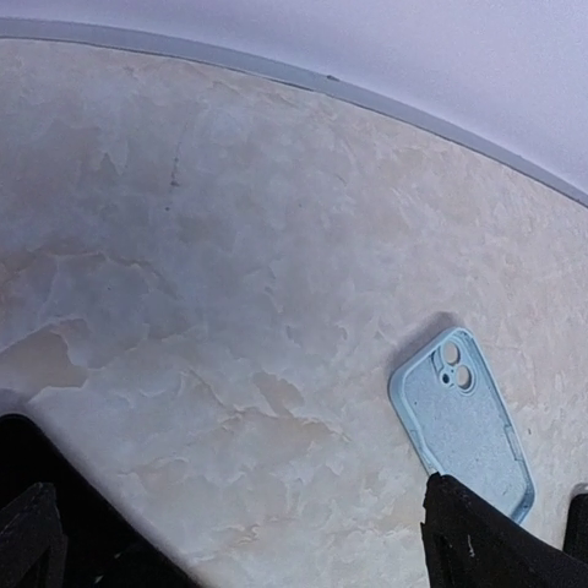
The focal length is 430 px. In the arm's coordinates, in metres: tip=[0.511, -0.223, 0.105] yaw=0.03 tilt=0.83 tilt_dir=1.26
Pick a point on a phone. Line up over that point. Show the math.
Phone: pixel (10, 456)
Where the gripper would land: (169, 473)
Offset right in the picture: about -0.068 m
Offset up in the picture: about 0.006 m
Picture right, in the arm's axes = (cos(yaw), sin(yaw)) = (cos(0.03), sin(0.03)) = (1.000, 0.030)
Picture up, in the arm's axes = (-sin(yaw), cos(yaw)) = (-0.030, 1.000)
Move = offset right * picture right + offset up * picture up = -0.068 * (1.000, 0.030) + 0.006 * (-0.030, 1.000) = (-0.068, 0.004) m
Target = tip + move = (0.511, -0.223) + (-0.068, 0.004) = (0.443, -0.219) m
Distance to move = sqrt((-0.068)^2 + 0.004^2) = 0.068 m
Already lined up (within 0.02 m)? 0.068 >= 0.02, so no
